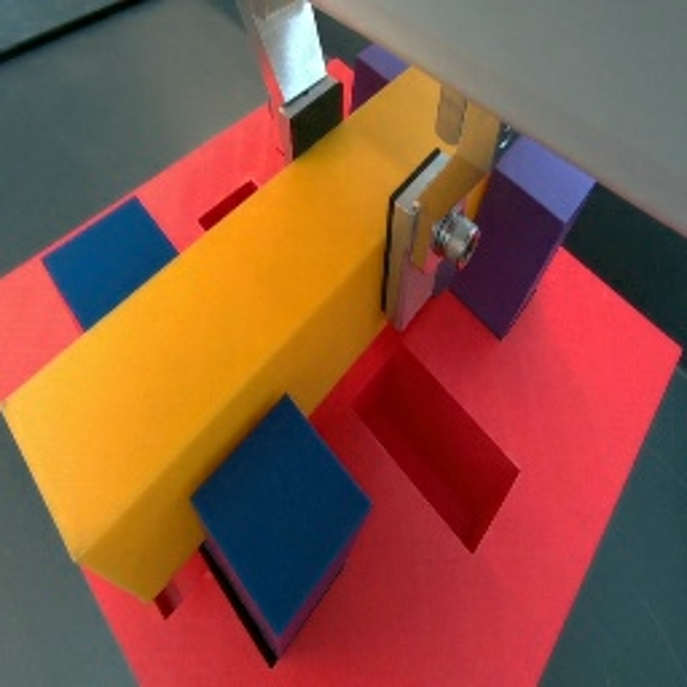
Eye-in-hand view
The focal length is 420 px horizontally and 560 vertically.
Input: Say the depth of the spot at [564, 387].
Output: From the lens, the spot at [564, 387] is about 18.0 centimetres away.
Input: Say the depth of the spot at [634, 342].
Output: From the lens, the spot at [634, 342] is about 19.4 centimetres away.
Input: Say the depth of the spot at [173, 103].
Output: From the lens, the spot at [173, 103] is about 32.2 centimetres away.
